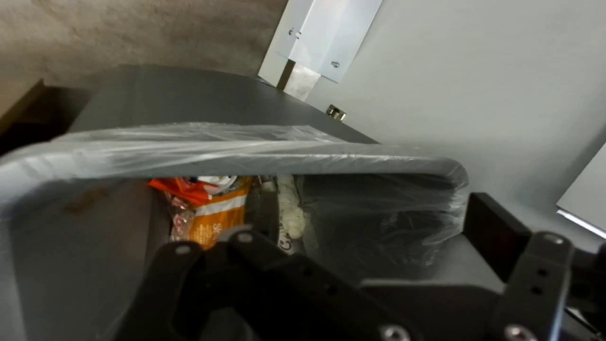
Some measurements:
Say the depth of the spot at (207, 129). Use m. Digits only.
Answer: 0.259
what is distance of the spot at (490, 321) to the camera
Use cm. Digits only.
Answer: 7.3
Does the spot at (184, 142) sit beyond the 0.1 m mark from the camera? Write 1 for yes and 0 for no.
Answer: 1
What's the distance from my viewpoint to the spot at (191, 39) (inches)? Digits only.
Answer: 26.4
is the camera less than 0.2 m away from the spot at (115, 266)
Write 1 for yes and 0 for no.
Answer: 0
